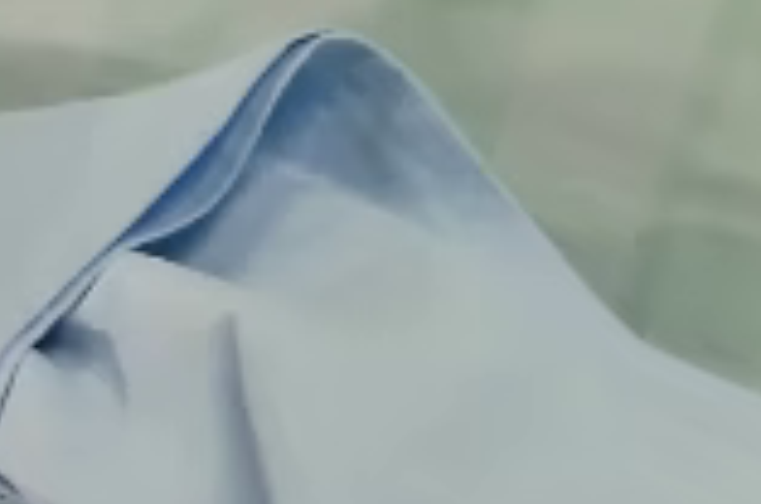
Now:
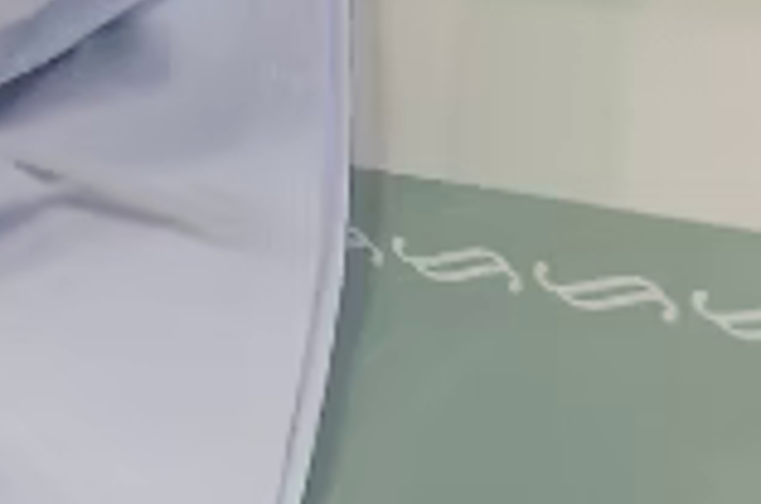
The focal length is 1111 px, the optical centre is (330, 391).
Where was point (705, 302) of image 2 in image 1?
out of view
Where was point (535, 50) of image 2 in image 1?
out of view
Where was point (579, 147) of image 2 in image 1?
out of view
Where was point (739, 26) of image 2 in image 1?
out of view
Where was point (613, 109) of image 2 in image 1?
out of view
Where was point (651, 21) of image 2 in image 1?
out of view
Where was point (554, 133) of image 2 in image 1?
out of view
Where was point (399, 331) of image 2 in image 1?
out of view
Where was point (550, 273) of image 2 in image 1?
out of view
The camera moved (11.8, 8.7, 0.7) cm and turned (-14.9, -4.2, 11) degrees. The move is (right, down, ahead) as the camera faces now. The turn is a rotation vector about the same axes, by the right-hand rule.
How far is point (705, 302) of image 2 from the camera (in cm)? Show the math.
Match in image 1: out of view, so can't triangulate
Estimated depth ≈ 23.4 cm
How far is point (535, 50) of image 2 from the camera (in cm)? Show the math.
Match in image 1: out of view, so can't triangulate
Estimated depth ≈ 23.2 cm
